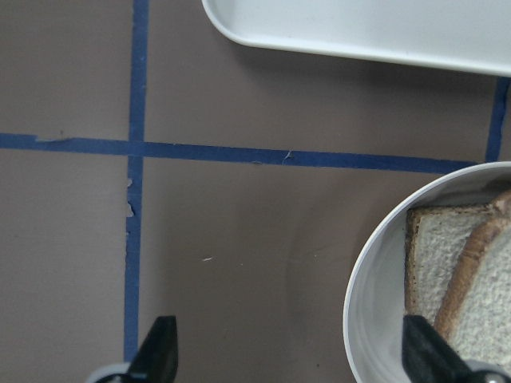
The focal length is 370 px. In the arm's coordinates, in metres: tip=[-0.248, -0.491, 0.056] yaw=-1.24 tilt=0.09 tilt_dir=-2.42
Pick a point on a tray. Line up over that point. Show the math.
Tray: at (460, 35)
Where the gripper would land: (274, 268)
Offset right in the picture ≈ 0.100 m
Offset up in the picture ≈ 0.133 m
Picture right, in the arm's axes = (cos(yaw), sin(yaw)) = (cos(-1.24), sin(-1.24)) = (0.325, -0.946)
Picture up, in the arm's axes = (-sin(yaw), cos(yaw)) = (0.946, 0.325)
Move = offset right * picture right + offset up * picture up = 0.100 * (0.325, -0.946) + 0.133 * (0.946, 0.325) = (0.158, -0.051) m
New position = tip + move = (-0.248, -0.491) + (0.158, -0.051) = (-0.090, -0.542) m
Distance to move = sqrt(0.158^2 + (-0.051)^2) = 0.166 m
Lined up to begin with (within 0.02 m)? 0.166 >= 0.02, so no
